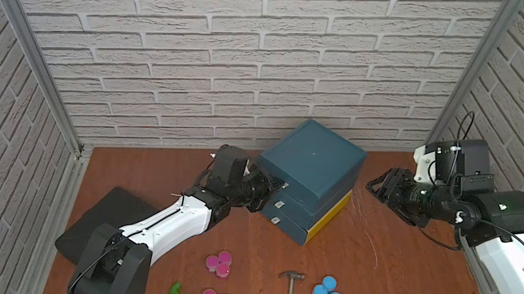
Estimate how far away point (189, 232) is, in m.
0.629
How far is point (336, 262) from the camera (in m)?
0.980
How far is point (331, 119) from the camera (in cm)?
118.6
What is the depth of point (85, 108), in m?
1.152
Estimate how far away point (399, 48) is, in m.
0.990
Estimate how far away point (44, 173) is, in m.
1.082
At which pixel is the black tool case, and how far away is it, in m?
(97, 214), 1.013 m
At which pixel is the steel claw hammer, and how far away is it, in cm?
(292, 275), 93.4 cm
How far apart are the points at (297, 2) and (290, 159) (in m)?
0.384
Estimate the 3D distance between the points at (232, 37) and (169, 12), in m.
0.169
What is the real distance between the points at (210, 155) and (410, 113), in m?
0.767
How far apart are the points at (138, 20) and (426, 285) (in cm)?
99.9
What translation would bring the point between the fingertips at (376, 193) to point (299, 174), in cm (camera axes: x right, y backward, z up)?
-12.9, -13.7, 4.1
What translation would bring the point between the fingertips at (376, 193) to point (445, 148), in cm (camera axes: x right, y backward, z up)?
2.7, 19.2, 7.0
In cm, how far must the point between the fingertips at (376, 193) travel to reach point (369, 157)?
22.0
